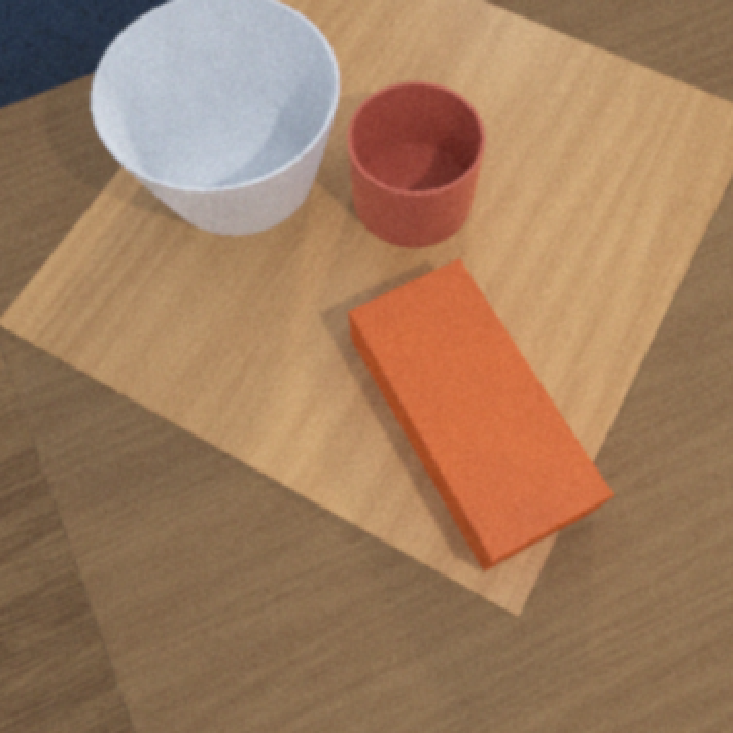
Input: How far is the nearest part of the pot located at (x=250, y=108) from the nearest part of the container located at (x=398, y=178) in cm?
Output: 1.0 cm.
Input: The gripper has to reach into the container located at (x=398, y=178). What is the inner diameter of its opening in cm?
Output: 7.5 cm.
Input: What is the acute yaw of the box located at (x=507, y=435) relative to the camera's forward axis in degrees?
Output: 24 deg.
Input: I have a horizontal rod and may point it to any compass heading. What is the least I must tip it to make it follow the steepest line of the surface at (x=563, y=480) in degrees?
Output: 0 deg.
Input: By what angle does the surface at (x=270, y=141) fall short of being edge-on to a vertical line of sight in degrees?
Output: 90 deg.
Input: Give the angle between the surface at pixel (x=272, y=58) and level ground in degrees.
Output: 75 deg.
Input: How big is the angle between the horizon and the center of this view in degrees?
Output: 68 deg.
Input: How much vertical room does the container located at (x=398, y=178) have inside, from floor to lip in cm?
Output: 5.3 cm.
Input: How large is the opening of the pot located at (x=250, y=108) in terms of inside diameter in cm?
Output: 13.6 cm.
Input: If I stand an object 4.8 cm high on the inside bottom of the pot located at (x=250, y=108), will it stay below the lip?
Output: Yes.
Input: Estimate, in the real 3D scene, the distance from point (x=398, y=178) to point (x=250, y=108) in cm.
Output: 11.4 cm.
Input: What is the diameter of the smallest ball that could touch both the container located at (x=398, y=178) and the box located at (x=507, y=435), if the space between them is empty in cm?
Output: 3.2 cm.
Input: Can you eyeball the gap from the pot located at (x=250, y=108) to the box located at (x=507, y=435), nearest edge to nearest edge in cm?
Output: 8.0 cm.
